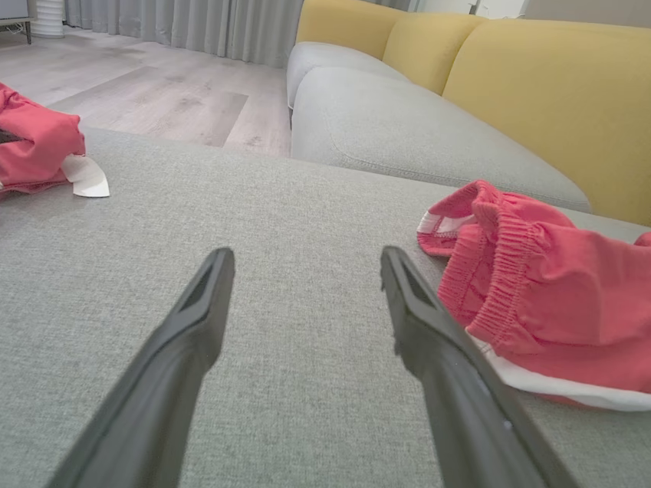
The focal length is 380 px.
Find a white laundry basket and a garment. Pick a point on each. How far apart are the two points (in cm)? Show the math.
White laundry basket: at (47, 25), depth ≈ 260.8 cm
Garment: at (579, 305), depth ≈ 19.0 cm
Gap across the image ≈ 249.4 cm
Depth gap = 260.8 − 19.0 = 241.8 cm
Straight-line distance = √(gap across the image² + depth gap²) = √(249.4² + 241.8²) = 347.4 cm
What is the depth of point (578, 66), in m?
0.882
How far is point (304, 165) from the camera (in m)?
0.443
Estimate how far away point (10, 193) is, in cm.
27.4
